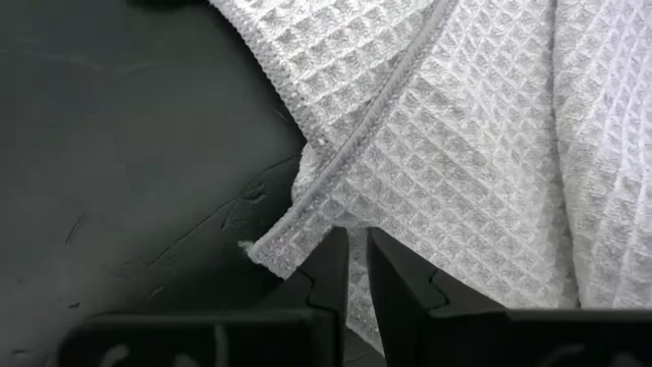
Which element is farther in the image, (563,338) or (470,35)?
(470,35)

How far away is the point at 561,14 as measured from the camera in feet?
0.445

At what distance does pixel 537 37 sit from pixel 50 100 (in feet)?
0.598

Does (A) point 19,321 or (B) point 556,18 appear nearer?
(A) point 19,321

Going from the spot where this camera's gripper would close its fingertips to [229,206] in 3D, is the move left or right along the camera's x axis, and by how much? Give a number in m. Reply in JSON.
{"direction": "left", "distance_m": 0.044}

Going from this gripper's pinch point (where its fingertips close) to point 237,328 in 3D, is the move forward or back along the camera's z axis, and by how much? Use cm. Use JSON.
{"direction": "back", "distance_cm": 7.5}

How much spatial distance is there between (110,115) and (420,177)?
10.6 cm

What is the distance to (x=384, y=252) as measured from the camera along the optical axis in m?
0.084

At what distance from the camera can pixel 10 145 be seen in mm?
102

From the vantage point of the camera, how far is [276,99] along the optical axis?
116 millimetres

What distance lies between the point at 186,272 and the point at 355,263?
5.6cm

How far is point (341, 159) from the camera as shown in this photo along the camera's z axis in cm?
10.8

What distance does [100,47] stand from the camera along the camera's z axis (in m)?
0.107

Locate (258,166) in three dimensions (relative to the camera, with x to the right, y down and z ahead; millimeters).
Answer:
(-24, -7, 114)

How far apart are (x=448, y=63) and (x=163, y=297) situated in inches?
5.06

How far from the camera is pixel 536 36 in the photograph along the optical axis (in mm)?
136

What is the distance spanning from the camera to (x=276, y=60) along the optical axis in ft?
0.352

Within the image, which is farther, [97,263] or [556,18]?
[556,18]

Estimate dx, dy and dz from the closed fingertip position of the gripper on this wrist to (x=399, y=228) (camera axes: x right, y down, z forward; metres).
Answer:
(0.015, -0.004, 0.006)

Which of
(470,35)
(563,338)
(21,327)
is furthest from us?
(470,35)

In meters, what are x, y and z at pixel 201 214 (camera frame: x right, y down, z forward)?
(-0.043, 0.009, 0.110)

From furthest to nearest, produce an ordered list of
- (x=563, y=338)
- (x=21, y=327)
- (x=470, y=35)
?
(x=470, y=35)
(x=21, y=327)
(x=563, y=338)

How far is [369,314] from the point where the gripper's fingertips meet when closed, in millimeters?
26

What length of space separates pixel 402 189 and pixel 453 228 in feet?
0.086

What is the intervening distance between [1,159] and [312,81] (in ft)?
0.327

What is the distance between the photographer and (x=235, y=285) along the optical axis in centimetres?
11.1

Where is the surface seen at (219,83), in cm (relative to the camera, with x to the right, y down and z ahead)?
(-3.7, -3.5, 11.3)
